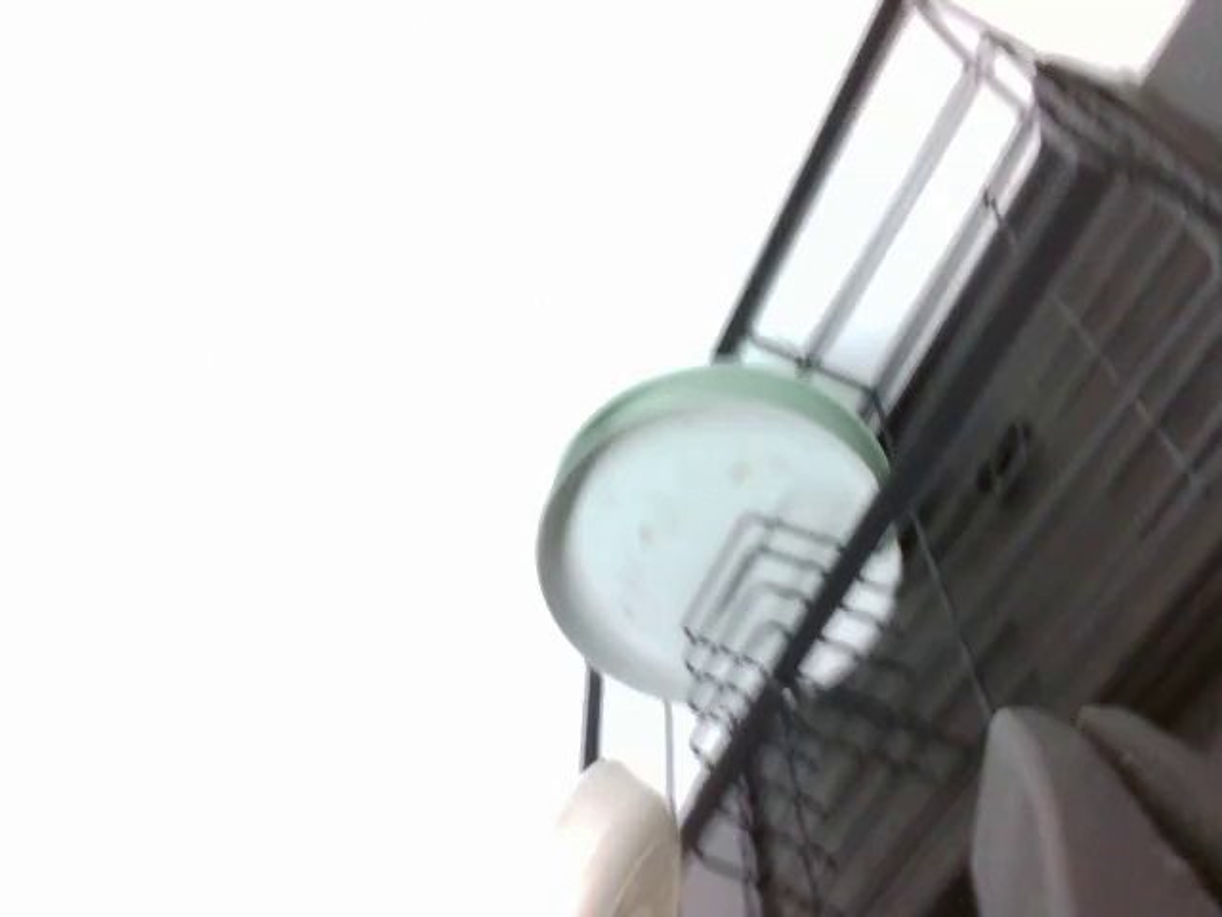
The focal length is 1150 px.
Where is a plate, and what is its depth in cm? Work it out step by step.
Location: (673, 478)
Endpoints: (600, 671), (780, 376)
Size in the image = sqrt((780 - 600)^2 + (671 - 376)^2) = 346 px
Real size: about 18.7 cm
Distance from the camera = focal length * real size / size in the image = 1150 * 18.7 / 346 = 62.2 cm
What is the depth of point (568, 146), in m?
0.62
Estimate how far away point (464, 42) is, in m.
0.60
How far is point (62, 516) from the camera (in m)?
0.74
